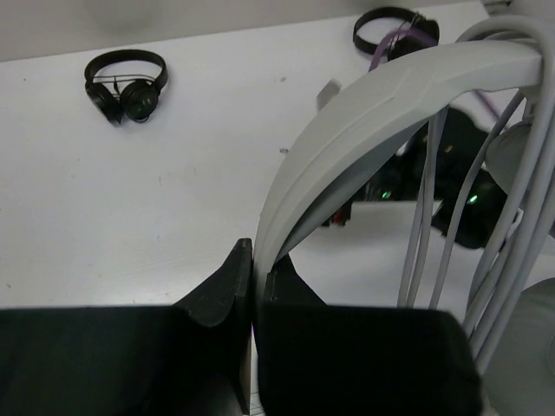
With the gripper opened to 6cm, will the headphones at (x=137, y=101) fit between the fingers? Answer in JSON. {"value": false}
